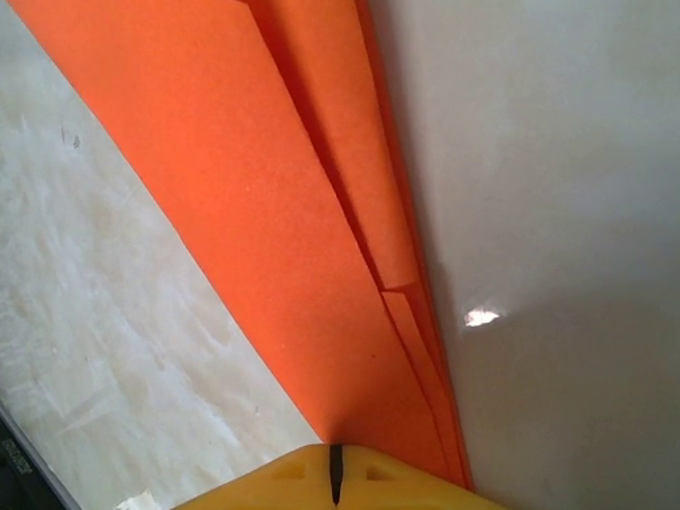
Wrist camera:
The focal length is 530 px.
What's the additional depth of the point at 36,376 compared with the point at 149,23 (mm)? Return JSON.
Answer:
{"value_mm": 172}
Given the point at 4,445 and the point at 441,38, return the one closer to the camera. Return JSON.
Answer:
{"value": "point at 441,38"}
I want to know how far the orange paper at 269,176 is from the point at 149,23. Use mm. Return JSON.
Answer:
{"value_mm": 30}
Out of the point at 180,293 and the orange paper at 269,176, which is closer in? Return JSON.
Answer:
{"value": "orange paper at 269,176"}
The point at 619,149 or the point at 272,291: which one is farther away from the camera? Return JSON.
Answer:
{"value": "point at 272,291"}
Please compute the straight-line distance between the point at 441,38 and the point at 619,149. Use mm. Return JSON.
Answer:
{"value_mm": 25}
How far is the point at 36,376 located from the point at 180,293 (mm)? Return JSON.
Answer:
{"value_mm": 174}
